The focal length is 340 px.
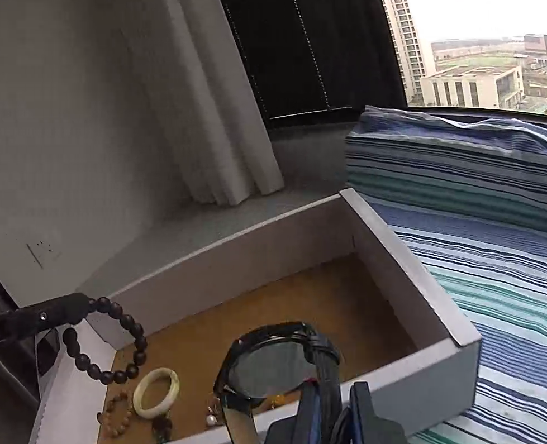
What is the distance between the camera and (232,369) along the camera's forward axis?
12.4 cm

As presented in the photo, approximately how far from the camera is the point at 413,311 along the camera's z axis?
292 millimetres

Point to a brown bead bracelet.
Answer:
[118,416]

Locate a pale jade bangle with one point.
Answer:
[158,392]

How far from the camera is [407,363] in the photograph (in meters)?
0.205

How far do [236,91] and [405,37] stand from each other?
37.9 cm

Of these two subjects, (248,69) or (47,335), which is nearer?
(47,335)

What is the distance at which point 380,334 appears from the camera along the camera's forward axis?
1.146 ft

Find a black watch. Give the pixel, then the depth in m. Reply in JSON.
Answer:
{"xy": [277, 363], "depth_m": 0.125}

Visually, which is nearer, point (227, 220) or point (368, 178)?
point (368, 178)

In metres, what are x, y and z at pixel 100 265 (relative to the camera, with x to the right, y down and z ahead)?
(-0.529, 0.102, 0.949)

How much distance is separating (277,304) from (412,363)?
0.276 metres

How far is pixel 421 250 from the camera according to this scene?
0.455 m

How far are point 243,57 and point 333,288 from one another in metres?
0.778

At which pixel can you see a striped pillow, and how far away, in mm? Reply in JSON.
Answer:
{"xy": [534, 159], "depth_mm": 379}

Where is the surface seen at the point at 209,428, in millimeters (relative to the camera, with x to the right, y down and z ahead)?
(-79, 218, 322)

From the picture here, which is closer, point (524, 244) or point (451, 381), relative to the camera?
point (451, 381)

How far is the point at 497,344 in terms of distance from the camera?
0.278 m

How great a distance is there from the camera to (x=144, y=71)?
0.840 meters

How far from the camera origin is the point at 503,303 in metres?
0.317

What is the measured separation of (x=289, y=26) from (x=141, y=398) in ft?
2.737
